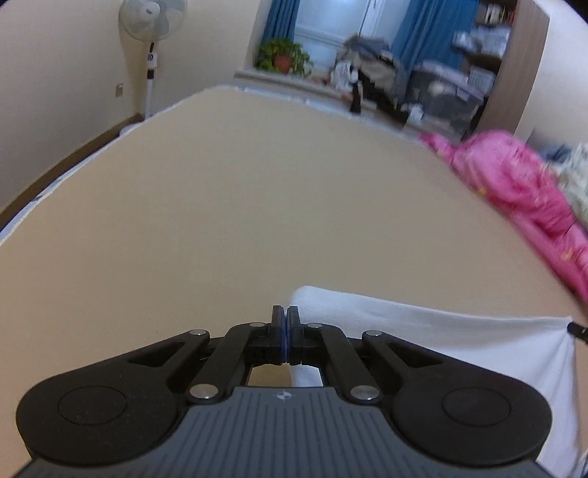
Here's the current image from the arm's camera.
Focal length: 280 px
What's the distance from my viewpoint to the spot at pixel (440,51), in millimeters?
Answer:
The spot at pixel (440,51) sits about 1796 millimeters away.
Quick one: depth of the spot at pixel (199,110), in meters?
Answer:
It's about 0.814 meters away.
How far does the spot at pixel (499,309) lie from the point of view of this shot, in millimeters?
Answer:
About 398 millimeters from the camera.
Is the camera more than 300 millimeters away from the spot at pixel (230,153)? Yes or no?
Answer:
yes
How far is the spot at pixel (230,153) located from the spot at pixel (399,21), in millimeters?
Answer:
About 2481 millimeters, straight-line.
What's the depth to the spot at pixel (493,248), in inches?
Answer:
Depth: 23.6 inches.
